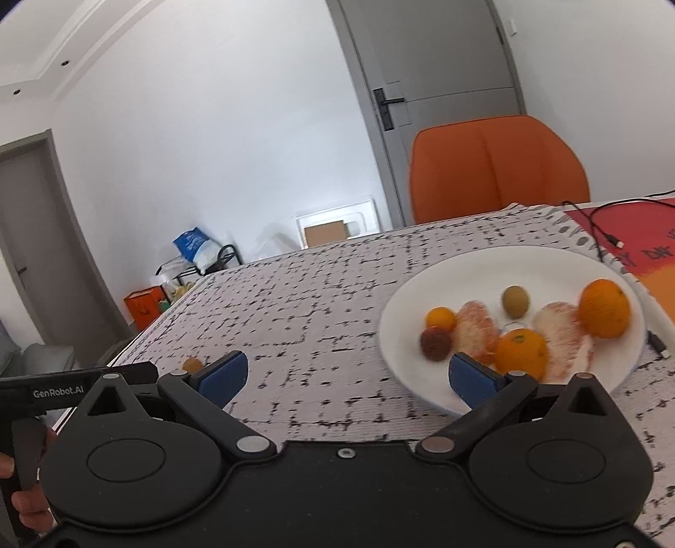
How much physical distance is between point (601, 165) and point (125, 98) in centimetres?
276.8

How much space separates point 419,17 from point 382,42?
25.8 cm

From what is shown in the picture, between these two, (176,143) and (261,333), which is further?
(176,143)

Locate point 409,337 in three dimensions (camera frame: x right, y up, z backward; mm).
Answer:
(49, -46, -238)

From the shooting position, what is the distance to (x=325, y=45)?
53.05 inches

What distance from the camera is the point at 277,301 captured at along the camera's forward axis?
1.332ft

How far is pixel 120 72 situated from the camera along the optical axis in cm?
146.2

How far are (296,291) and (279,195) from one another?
4.927 ft

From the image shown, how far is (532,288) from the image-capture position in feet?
0.83

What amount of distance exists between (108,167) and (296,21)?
1.74 meters

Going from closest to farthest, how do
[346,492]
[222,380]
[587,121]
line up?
[346,492], [222,380], [587,121]

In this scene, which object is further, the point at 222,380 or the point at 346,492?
the point at 222,380

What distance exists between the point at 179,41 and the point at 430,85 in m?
1.59

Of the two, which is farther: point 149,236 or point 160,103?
point 149,236

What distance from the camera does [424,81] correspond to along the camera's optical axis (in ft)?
4.49

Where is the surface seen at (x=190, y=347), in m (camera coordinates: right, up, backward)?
(-0.197, -0.086, -0.355)

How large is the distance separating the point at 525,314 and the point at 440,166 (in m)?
0.53

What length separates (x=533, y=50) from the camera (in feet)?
3.14

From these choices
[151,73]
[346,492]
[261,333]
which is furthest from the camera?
[151,73]

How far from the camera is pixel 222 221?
1.93m

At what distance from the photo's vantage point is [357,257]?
459 millimetres

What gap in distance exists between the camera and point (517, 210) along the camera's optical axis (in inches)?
18.07

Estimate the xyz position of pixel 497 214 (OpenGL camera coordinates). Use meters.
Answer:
(0.245, 0.105, -0.466)
